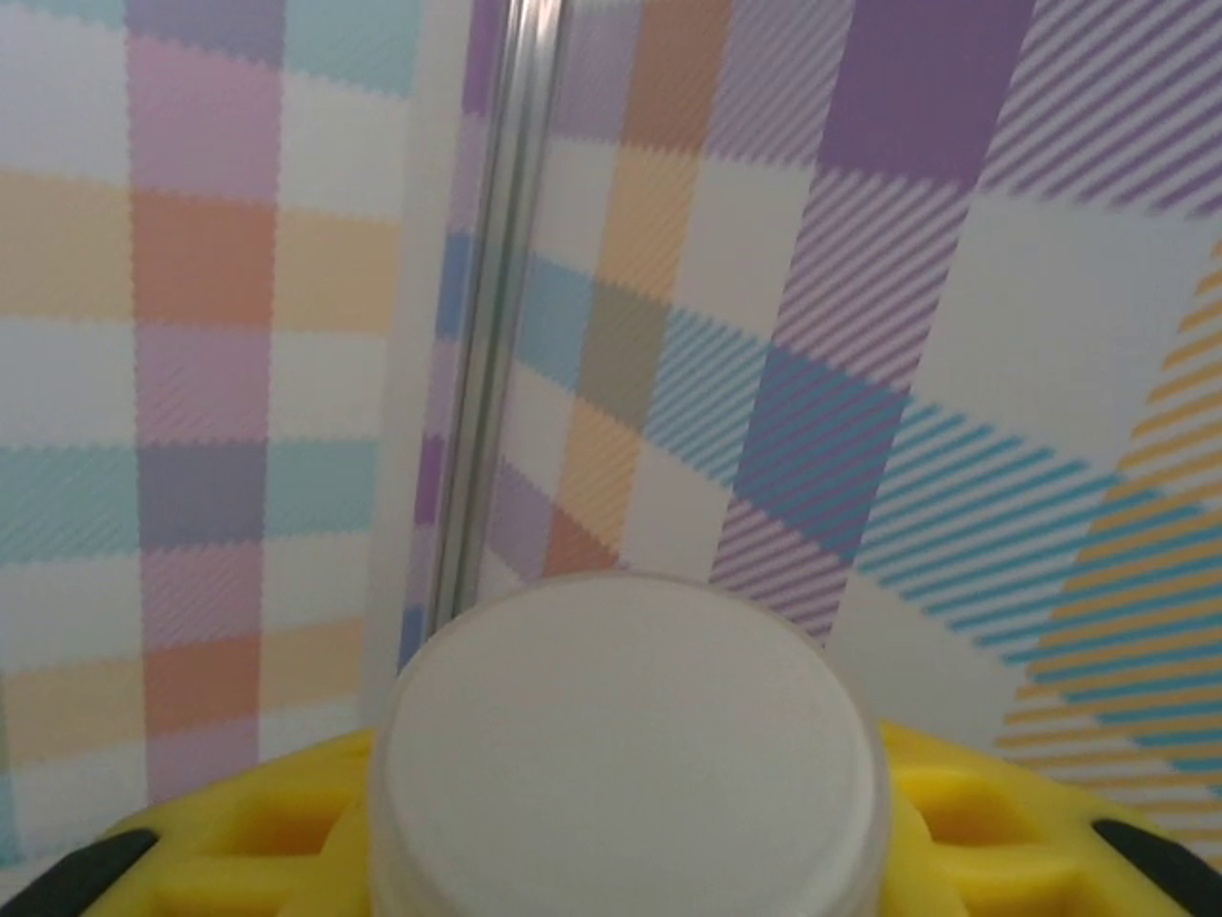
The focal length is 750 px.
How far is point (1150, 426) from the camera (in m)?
0.254
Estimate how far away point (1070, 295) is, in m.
0.272
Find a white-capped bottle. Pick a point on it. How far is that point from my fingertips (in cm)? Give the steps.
Where the fingertips would meet: at (614, 744), depth ≈ 9.3 cm
White-capped bottle: at (627, 738), depth ≈ 6.2 cm
Forward = object depth - fingertip depth = 6.2 - 9.3 = -3.1 cm
Right of the fingertips ≈ 0.1 cm
Down from the fingertips ≈ -1.2 cm
Straight-line distance = √(forward² + right² + down²) = √((-3.1)² + 0.1² + (-1.2)²) = 3.3 cm
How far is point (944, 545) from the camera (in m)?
0.320
